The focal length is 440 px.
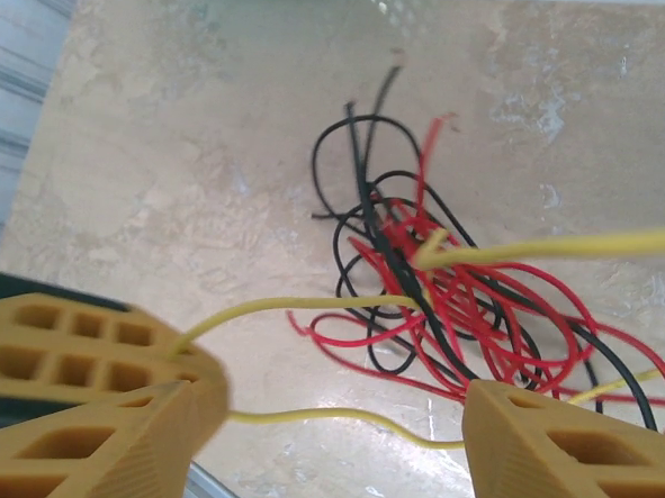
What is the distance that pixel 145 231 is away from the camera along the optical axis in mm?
398

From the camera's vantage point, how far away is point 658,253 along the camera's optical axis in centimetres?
22.0

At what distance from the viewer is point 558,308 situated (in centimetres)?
23.8

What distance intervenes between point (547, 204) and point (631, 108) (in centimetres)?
6.4

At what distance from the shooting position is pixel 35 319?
11.4cm

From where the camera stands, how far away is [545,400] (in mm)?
81

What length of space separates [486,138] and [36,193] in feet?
1.59

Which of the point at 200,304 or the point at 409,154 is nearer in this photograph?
the point at 409,154

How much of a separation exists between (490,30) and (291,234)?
186mm

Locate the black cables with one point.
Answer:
(360, 177)

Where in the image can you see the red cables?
(487, 306)

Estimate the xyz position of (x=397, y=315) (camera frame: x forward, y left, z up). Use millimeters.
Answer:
(278, -41, -41)

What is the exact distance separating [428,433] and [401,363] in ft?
0.14

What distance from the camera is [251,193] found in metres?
0.35

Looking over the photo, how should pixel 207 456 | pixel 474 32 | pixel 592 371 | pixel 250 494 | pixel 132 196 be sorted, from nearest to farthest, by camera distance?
pixel 592 371 → pixel 474 32 → pixel 250 494 → pixel 207 456 → pixel 132 196

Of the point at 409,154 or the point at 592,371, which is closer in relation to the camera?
the point at 592,371

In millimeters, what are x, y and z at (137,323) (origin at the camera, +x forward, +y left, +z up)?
(128, 56, -21)

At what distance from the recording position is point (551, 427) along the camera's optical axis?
72 millimetres

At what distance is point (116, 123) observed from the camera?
43.9cm
